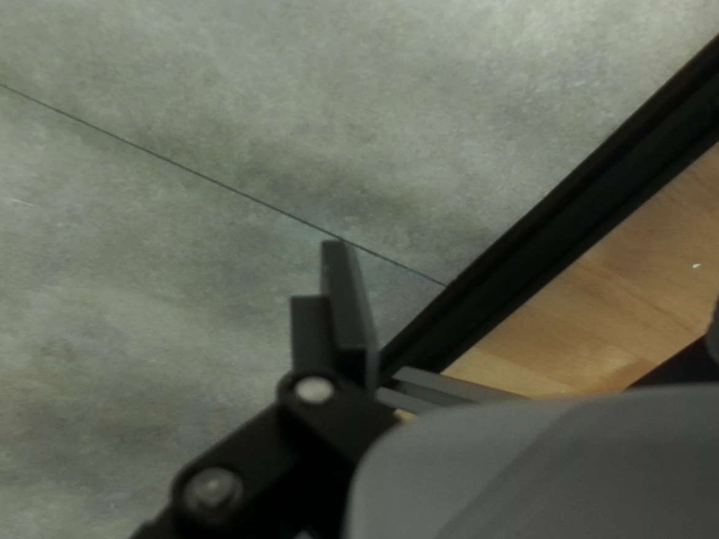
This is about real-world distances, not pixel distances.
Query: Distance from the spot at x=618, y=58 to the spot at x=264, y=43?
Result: 0.124 meters
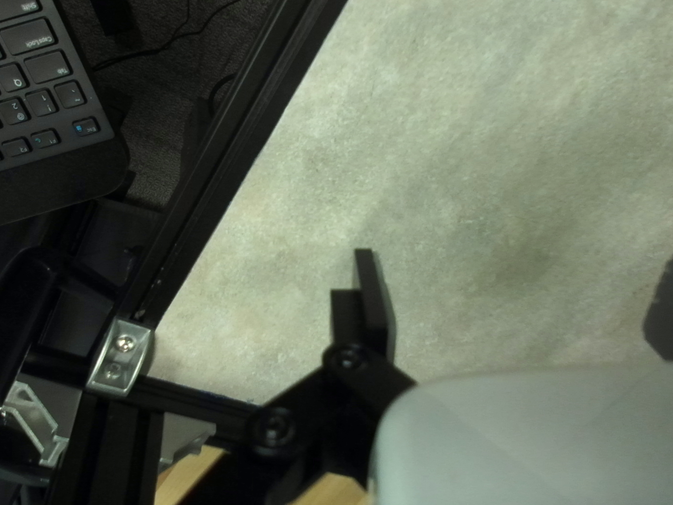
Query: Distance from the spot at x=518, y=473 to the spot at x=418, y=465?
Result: 0.013 meters
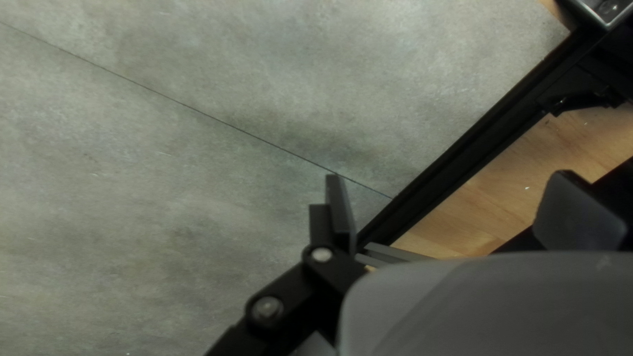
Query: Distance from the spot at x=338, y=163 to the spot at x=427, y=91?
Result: 0.081 meters
